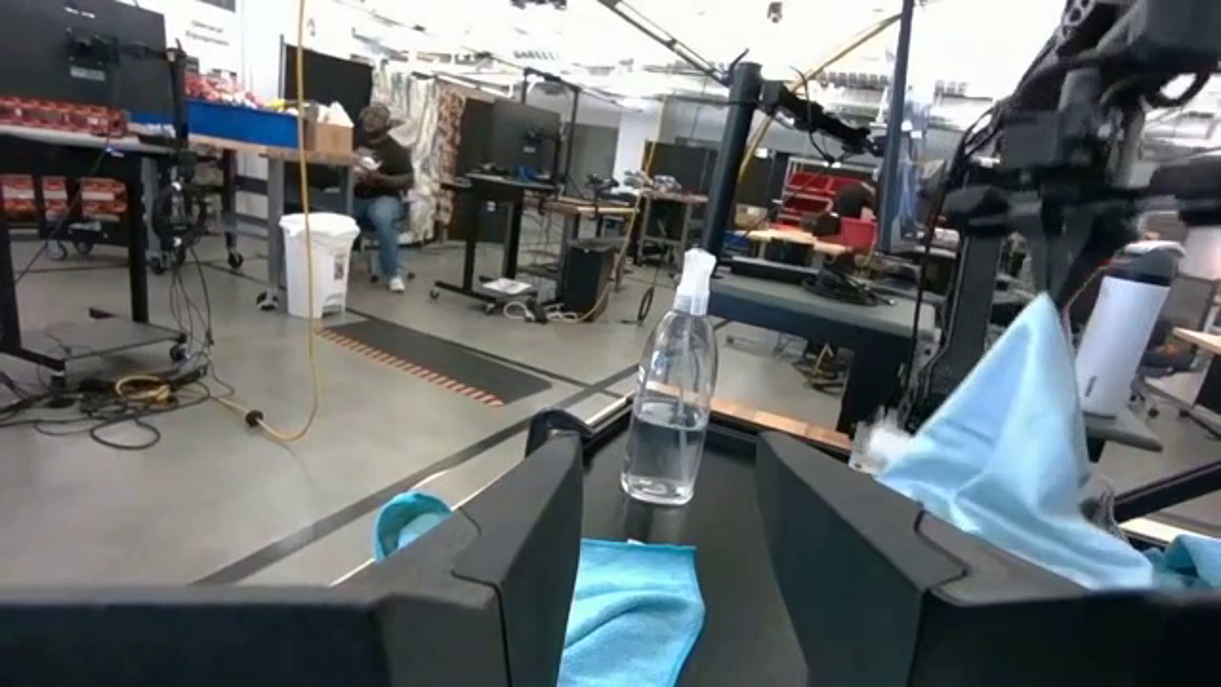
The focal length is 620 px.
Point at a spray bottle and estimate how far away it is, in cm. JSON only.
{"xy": [676, 374], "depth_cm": 59.5}
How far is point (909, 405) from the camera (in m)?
0.699
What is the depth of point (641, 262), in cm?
628.4
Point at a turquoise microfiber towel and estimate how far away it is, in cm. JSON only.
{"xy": [989, 464], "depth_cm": 45.0}
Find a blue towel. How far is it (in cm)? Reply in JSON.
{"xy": [638, 602], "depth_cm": 45.1}
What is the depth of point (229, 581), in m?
1.587
